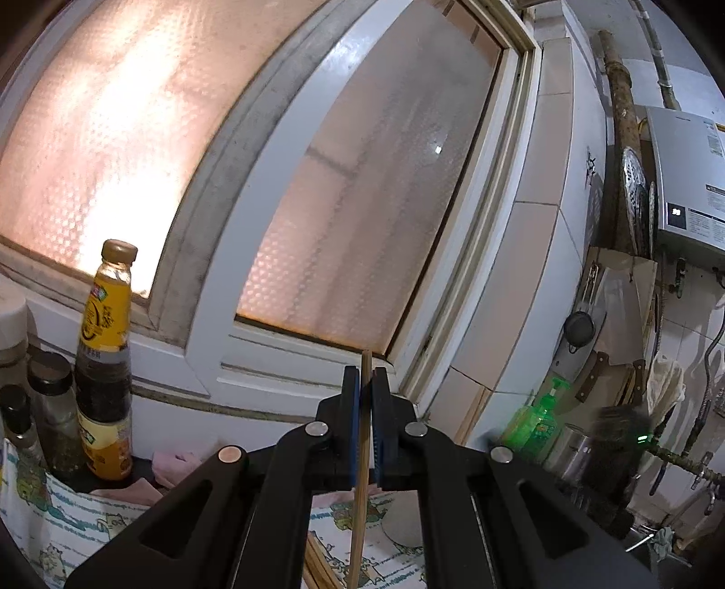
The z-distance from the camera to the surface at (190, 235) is 8.5 inches.
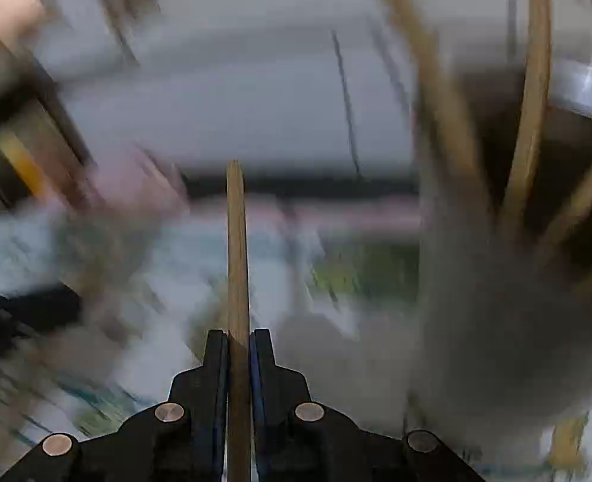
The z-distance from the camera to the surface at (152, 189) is 10.0 inches.
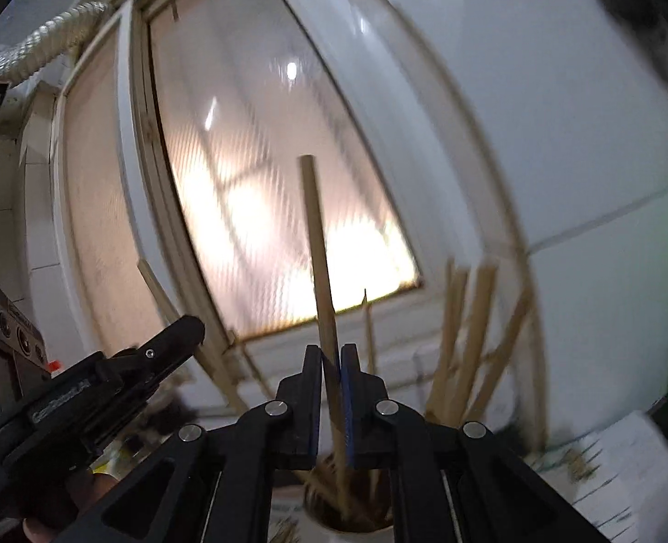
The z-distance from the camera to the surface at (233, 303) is 16.6 inches.
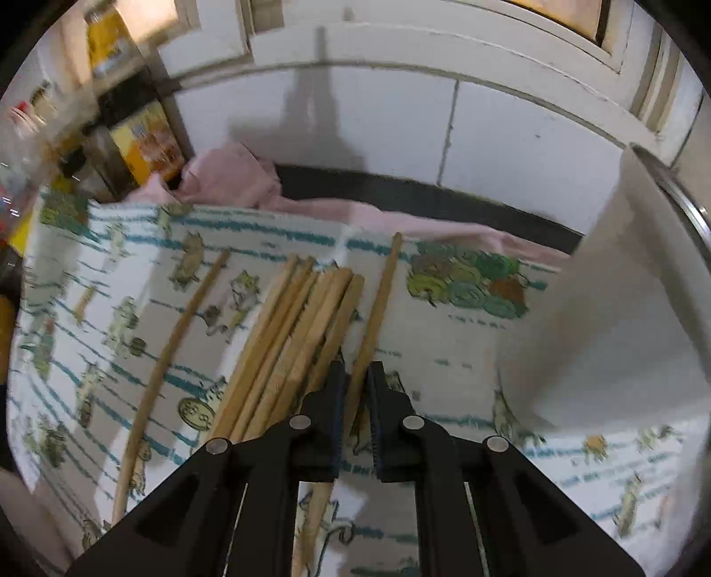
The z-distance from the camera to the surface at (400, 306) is 5.5 inches.
